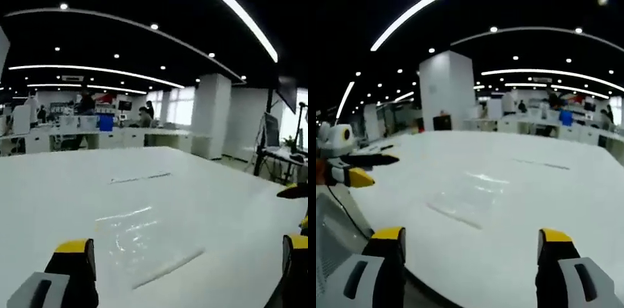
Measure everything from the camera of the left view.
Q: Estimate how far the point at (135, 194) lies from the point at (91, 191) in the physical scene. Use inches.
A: About 6.0 inches apart.
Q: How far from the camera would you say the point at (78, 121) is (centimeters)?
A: Looks like 215.4 centimeters.
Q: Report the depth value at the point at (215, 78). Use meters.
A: Around 4.248 meters.
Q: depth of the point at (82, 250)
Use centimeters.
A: Looks like 7.8 centimeters.
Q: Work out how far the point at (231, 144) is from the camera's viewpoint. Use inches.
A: The camera is 189.7 inches from the point at (231, 144).
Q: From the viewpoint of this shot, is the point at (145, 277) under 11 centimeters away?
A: Nope.
